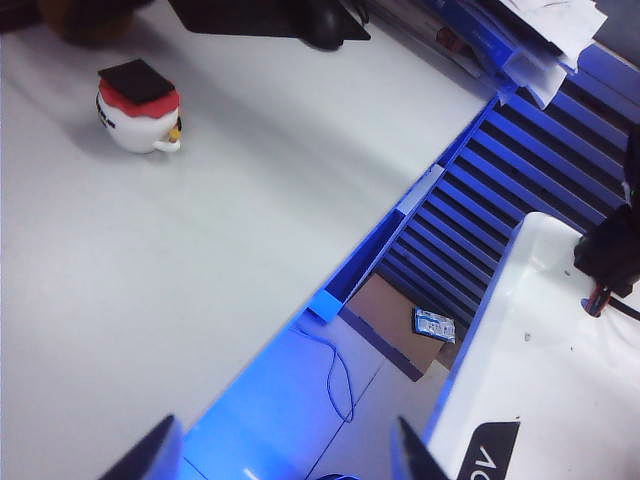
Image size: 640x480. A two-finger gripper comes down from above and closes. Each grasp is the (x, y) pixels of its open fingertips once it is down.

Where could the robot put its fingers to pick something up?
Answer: [[75, 106], [199, 128]]

